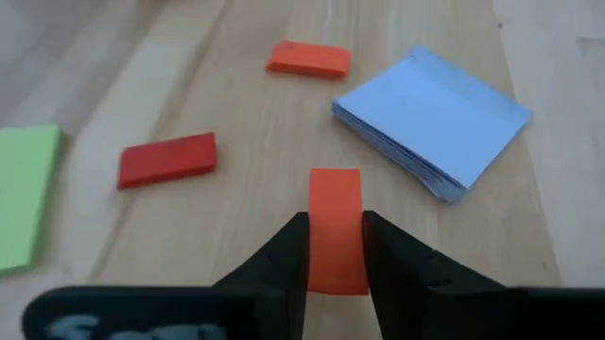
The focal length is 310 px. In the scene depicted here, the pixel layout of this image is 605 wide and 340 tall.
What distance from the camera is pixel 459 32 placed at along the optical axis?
7.91 inches

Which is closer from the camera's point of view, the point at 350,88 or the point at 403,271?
the point at 403,271

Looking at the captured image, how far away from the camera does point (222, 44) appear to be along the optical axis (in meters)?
0.20

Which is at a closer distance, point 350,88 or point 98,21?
point 350,88

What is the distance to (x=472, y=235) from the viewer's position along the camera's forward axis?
0.13 meters

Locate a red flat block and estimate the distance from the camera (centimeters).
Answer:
[167, 160], 14.8 centimeters

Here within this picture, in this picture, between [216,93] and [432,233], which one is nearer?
[432,233]

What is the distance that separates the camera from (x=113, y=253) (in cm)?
13.1

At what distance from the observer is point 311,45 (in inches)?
7.41

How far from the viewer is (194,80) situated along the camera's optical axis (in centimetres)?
18.4

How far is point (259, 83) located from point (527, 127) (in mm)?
149

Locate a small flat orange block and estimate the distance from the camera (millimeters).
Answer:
[336,229], 104 millimeters

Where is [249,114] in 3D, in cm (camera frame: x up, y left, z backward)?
(3.2, 3.0, -16.9)

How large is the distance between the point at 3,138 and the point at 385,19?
23.2 cm

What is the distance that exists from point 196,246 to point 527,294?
0.12m

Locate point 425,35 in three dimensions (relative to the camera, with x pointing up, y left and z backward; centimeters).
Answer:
(9.0, -8.1, -20.0)

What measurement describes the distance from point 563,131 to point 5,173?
0.28m

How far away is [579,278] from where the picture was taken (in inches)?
4.81

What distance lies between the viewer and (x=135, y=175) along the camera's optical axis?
0.14 m
